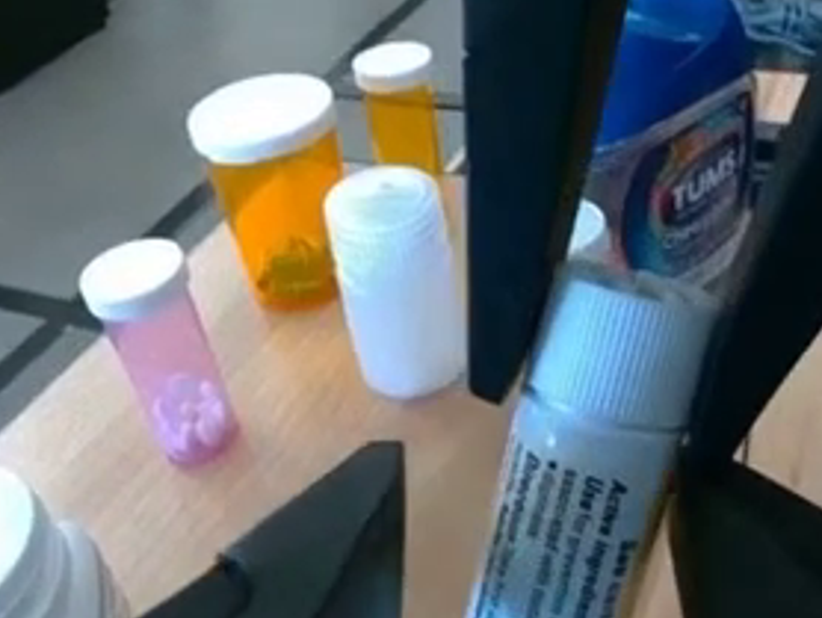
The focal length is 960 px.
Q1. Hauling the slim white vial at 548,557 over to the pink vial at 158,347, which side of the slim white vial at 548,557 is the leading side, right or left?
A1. Left

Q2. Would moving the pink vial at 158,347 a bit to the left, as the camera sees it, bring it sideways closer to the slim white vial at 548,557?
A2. No

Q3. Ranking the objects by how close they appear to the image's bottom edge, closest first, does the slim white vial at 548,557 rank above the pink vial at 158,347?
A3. Yes

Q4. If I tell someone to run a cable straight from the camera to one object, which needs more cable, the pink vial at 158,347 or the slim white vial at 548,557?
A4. The pink vial

